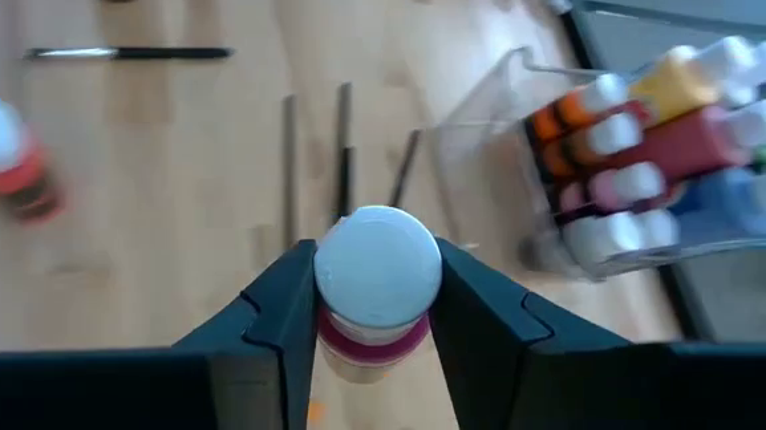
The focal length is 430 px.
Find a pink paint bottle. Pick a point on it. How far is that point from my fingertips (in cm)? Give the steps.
Where the fingertips would meet: pixel (380, 261), depth ≈ 10.9 cm
Pink paint bottle: pixel (702, 143), depth ≈ 30.6 cm
Forward = object depth - fingertip depth = 30.6 - 10.9 = 19.7 cm
Right of the fingertips ≈ 25.1 cm
Down from the fingertips ≈ -5.0 cm
Distance = √(forward² + right² + down²) = √(19.7² + 25.1² + (-5.0)²) = 32.3 cm
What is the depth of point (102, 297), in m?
0.255
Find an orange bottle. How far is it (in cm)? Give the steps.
Pixel: (582, 106)
Edge pixels: (568, 93), (584, 125)
Span in pixels = √((584 - 568)² + (125 - 93)²) = 36 px
Real span ≈ 3.0 cm
Depth = focal length × real span / span in pixels = 430 × 3.0 / 36 = 35.8 cm
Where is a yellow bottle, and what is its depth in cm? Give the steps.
Pixel: (679, 86)
Edge pixels: (681, 46), (703, 105)
Span in pixels = √((703 - 681)² + (105 - 46)²) = 63 px
Real span ≈ 4.6 cm
Depth = focal length × real span / span in pixels = 430 × 4.6 / 63 = 31.4 cm
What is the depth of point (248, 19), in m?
0.354
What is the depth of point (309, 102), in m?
0.351
